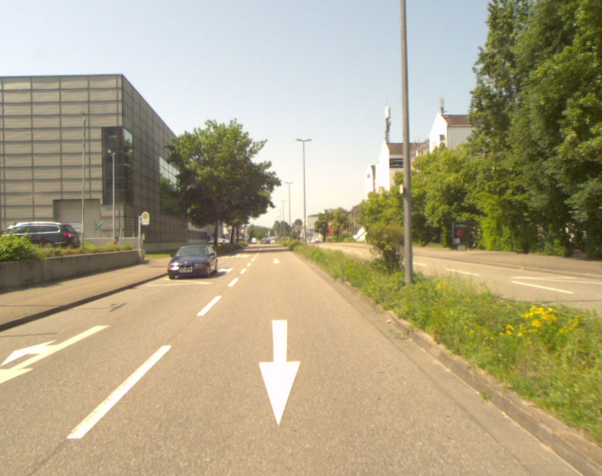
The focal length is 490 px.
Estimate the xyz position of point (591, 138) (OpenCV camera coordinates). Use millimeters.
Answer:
(9658, -3334, 16983)

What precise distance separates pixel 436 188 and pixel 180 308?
37.4 metres

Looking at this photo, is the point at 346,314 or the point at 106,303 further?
the point at 106,303

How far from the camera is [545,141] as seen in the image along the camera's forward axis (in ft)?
78.4

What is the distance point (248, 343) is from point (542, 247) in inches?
1105

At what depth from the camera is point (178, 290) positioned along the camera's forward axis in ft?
52.8

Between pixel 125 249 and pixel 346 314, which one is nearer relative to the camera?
pixel 346 314

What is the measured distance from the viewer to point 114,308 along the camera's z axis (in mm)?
12225

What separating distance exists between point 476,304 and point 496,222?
30.4 meters

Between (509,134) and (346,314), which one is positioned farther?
(509,134)

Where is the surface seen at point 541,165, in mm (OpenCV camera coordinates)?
(11475, -3496, 24226)

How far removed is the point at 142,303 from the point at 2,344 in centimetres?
483

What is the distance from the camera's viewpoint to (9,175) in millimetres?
40185

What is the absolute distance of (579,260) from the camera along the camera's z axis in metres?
25.1

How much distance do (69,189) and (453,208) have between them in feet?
108

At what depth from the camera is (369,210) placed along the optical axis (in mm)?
71426

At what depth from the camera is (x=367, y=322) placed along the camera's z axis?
9.15m

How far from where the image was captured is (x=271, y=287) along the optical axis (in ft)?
52.6

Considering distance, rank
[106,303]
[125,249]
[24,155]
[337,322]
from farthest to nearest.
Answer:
[24,155] > [125,249] > [106,303] > [337,322]

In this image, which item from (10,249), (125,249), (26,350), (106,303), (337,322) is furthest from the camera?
(125,249)

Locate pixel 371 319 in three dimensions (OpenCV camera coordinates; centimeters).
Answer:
(131, 157, 943)

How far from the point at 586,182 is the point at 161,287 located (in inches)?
680

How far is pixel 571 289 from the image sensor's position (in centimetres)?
1510
